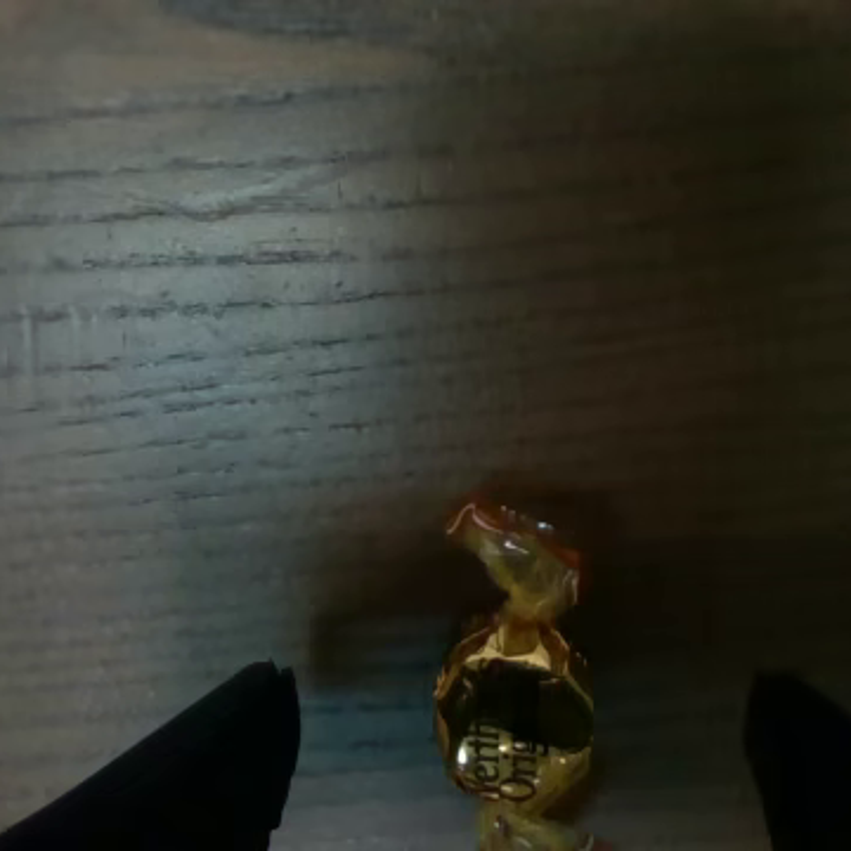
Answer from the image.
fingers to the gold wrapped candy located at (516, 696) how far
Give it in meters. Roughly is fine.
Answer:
Looks like 0.01 m.
